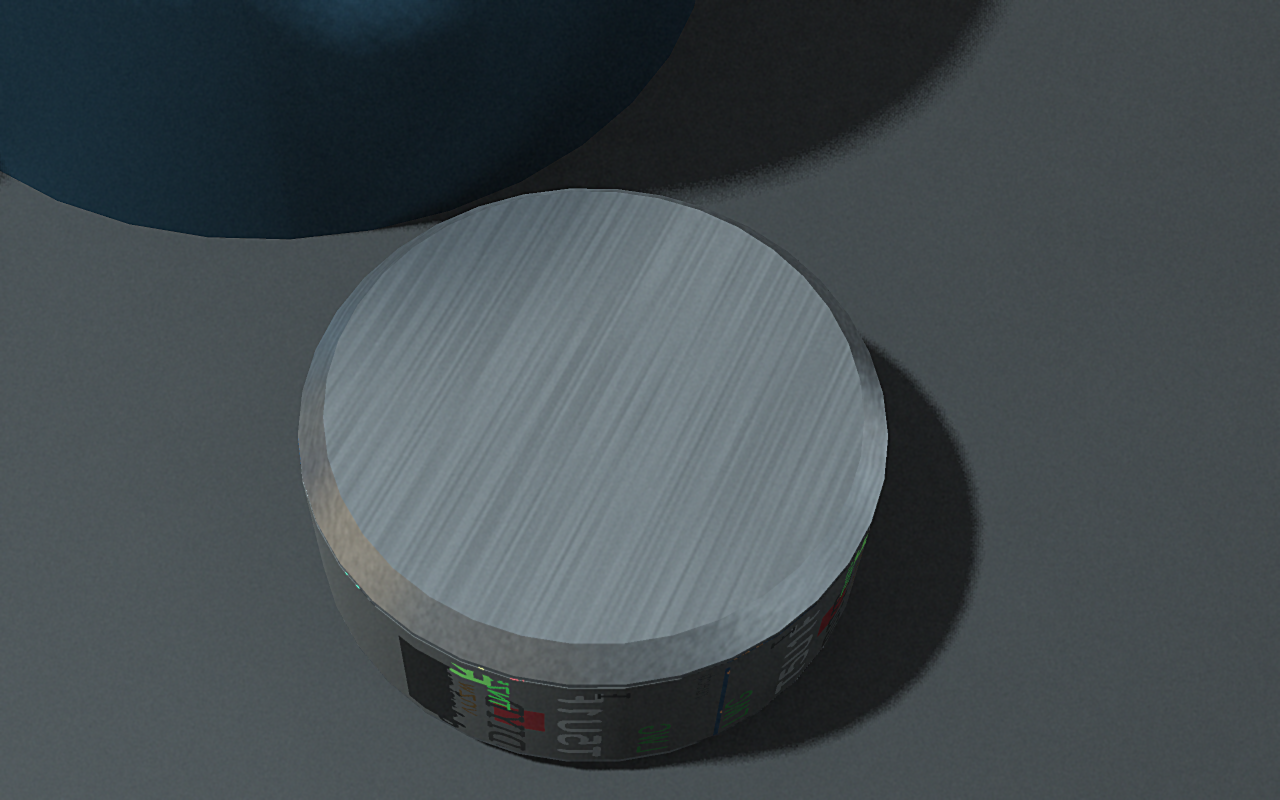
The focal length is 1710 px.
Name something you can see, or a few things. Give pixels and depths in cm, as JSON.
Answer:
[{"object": "can", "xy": [591, 471], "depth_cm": 23.8}]

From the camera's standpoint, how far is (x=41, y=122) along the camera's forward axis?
0.937 ft

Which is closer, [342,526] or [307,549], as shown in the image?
[342,526]

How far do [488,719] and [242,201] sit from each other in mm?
106

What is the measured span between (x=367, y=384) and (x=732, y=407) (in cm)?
5.2

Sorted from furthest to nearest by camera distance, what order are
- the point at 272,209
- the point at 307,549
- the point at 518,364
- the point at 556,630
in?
the point at 272,209
the point at 307,549
the point at 518,364
the point at 556,630

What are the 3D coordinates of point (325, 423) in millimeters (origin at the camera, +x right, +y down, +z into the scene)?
(-44, 3, 240)

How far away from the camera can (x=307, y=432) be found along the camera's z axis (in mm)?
242

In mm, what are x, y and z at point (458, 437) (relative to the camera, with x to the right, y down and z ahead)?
(-25, 5, 240)

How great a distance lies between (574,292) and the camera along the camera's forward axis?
255 millimetres

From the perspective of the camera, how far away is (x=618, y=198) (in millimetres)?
265

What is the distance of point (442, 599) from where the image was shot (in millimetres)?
226

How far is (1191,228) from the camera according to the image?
312 mm

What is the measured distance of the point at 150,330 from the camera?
291mm

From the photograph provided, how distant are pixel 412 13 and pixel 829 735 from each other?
0.416 feet

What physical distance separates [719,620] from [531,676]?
2.6 centimetres

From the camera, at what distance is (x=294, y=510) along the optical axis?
273 millimetres

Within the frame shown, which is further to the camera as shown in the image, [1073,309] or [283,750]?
[1073,309]
